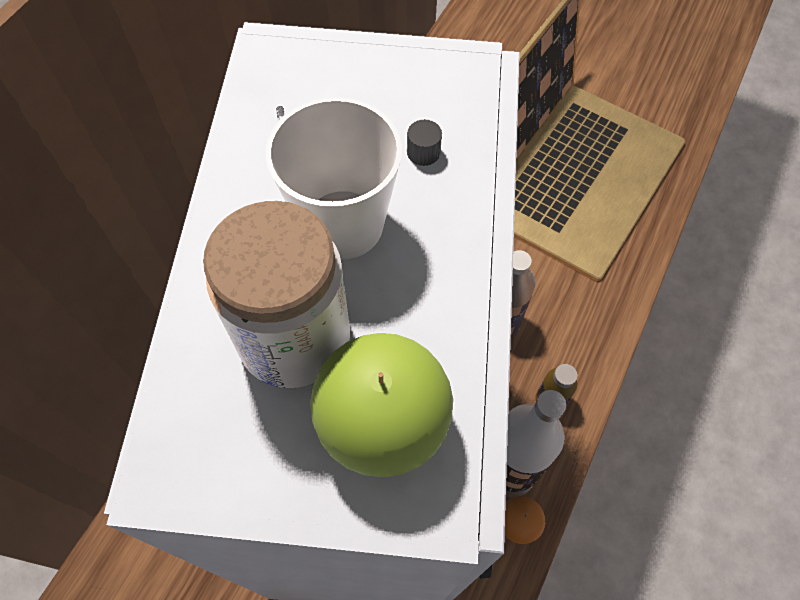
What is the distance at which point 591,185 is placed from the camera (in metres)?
1.217

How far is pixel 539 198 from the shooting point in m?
1.202

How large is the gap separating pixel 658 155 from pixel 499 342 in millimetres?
927

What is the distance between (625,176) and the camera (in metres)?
1.226

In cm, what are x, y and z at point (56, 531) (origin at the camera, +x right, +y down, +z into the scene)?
(-68.7, 46.3, 141.8)

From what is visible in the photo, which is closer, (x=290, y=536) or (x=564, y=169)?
(x=290, y=536)

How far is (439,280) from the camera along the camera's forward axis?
0.475 meters

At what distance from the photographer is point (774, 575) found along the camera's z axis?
172.6cm

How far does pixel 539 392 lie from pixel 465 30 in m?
0.764

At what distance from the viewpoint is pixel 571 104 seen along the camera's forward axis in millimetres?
1297

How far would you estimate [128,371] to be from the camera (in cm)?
141.0

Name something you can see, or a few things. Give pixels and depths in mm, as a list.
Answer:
- laptop [579,156]: 1243 mm
- jar [278,290]: 349 mm

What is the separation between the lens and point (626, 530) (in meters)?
1.770

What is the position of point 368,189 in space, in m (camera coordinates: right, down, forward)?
(-0.022, -0.076, 0.490)

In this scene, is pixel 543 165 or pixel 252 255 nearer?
pixel 252 255

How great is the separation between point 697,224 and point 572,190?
3.776ft

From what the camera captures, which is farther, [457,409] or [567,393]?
[567,393]

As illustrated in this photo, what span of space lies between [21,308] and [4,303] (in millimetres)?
38
